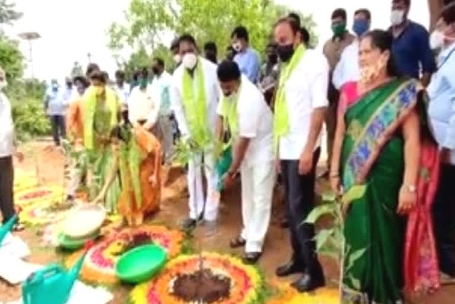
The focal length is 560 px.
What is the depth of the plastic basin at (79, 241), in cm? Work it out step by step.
Edge pixels: (58, 237), (98, 235)
Physical size ≈ 37.2 cm
Apparent size = √((98 − 58)² + (237 − 235)²) = 40 px
Depth = focal length × physical size ÷ apparent size = 560 × 37.2 ÷ 40 = 520.8 cm
